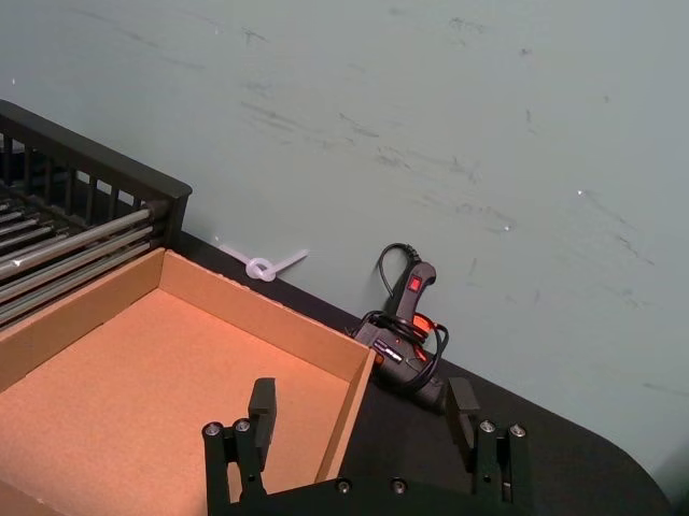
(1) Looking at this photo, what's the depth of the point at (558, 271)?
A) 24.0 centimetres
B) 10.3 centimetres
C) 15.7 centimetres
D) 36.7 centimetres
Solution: D) 36.7 centimetres
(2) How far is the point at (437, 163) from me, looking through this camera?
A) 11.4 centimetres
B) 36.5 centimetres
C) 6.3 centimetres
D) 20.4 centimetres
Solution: B) 36.5 centimetres
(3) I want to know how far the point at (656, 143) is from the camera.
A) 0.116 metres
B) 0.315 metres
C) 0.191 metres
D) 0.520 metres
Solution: B) 0.315 metres
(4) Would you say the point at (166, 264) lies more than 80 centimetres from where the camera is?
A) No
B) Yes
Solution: A) No
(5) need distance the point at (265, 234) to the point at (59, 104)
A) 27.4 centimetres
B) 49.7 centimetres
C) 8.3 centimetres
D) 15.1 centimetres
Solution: A) 27.4 centimetres
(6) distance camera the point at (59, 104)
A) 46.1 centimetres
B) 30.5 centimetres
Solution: A) 46.1 centimetres
